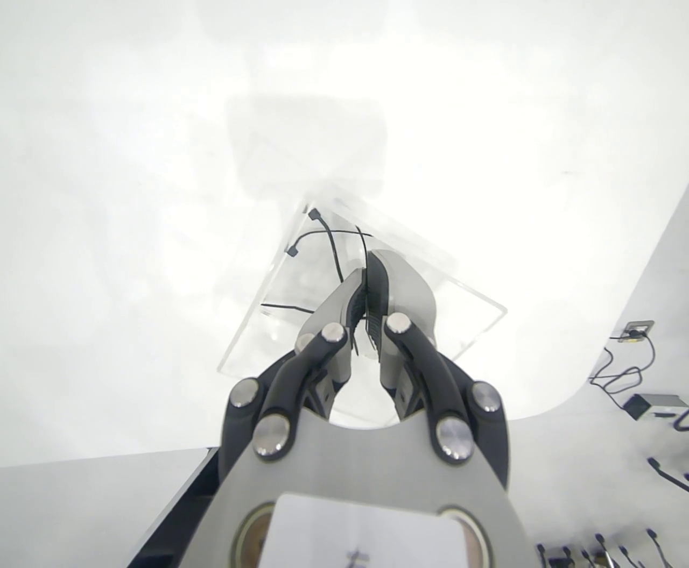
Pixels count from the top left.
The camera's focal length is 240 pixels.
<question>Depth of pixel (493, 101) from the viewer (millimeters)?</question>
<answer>105 millimeters.</answer>
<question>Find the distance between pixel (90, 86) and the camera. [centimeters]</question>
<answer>9.4 centimeters.</answer>
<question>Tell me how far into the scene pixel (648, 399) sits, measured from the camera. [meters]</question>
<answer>1.280 meters.</answer>
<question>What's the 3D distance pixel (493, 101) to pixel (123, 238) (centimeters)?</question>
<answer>18.9 centimeters.</answer>
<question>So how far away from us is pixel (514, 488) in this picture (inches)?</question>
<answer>66.3 inches.</answer>
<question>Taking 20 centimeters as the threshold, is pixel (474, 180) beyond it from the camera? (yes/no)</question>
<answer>No.</answer>
